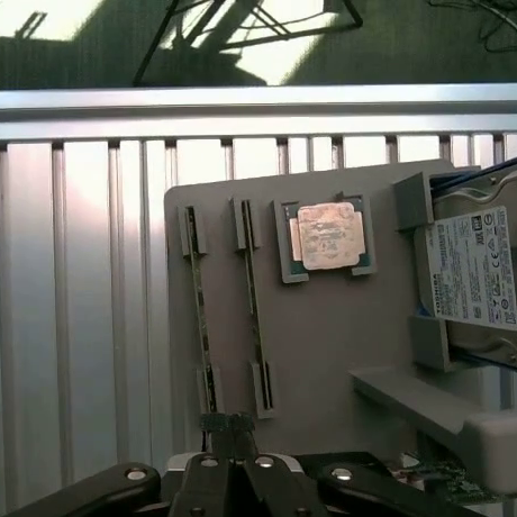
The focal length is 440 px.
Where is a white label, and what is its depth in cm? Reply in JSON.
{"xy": [469, 246], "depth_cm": 24.5}
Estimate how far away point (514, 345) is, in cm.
21.9
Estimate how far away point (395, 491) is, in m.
0.091
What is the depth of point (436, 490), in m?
0.239
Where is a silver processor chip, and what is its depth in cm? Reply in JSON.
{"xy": [329, 225], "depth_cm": 29.6}
